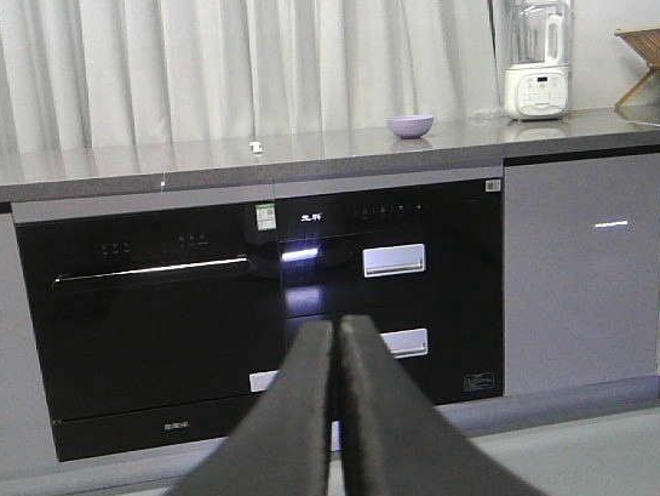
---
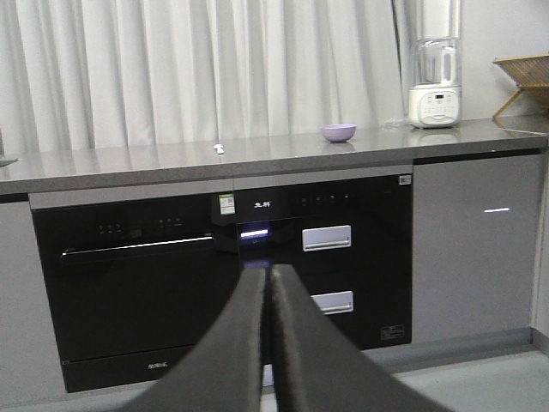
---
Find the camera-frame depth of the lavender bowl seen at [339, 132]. Roughly 152 centimetres.
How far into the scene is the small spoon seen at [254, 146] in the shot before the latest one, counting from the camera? That's 168 centimetres.
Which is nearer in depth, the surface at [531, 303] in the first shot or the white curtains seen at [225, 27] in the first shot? the surface at [531, 303] in the first shot
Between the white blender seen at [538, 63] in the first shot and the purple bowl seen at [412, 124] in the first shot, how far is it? Around 54 centimetres.
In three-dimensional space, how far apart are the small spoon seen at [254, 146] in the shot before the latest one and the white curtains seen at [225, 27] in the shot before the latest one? Roughly 49 centimetres.
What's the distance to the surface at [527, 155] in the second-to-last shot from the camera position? Roughly 150 centimetres from the viewpoint.
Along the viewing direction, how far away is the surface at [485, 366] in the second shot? It's about 155 centimetres away.
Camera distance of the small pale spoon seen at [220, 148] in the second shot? Around 153 centimetres.
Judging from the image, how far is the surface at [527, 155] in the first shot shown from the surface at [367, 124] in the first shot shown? About 70 centimetres.
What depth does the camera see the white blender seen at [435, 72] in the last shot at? Estimated at 179 centimetres.
